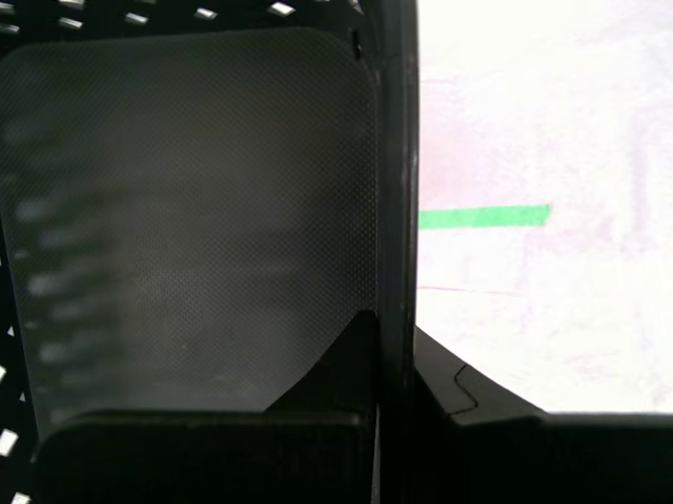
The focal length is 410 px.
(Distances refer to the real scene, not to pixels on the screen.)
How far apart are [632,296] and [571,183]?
0.11 metres

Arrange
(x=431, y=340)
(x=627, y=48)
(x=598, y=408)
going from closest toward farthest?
(x=431, y=340), (x=598, y=408), (x=627, y=48)

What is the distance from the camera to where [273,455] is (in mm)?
35

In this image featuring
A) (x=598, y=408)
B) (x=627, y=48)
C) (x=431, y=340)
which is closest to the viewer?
(x=431, y=340)

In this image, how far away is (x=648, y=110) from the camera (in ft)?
1.14

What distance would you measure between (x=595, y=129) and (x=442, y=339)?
0.23 m

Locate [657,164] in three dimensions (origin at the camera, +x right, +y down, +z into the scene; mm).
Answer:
(266, -77, 340)

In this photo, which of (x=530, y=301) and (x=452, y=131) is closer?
(x=530, y=301)

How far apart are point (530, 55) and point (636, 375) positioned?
30.4 cm

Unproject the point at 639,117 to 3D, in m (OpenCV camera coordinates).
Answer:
(0.258, -0.120, 0.350)

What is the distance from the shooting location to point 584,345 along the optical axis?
1.108 feet

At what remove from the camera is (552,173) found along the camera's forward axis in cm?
37.0

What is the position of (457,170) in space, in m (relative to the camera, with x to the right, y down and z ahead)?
(0.114, -0.084, 0.404)

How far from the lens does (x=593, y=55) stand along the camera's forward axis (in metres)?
0.37

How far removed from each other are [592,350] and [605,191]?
13.7cm

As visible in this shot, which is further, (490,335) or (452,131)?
(452,131)

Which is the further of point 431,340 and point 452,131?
point 452,131

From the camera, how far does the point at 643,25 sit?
35.8cm

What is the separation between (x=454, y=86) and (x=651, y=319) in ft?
0.91

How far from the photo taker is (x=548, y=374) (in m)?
0.34

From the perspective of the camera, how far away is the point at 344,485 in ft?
0.12

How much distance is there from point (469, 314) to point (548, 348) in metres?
0.07

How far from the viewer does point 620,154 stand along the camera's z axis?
352 mm
